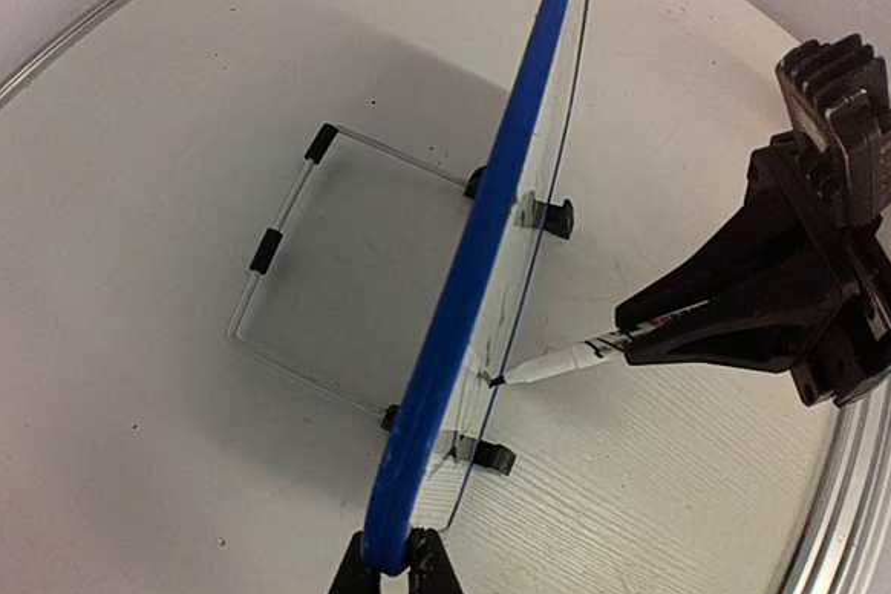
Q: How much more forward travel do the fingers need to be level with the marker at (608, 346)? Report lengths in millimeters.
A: roughly 99 millimeters
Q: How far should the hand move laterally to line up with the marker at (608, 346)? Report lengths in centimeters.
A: right by 8.0 centimeters
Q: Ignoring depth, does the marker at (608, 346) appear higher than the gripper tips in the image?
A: yes
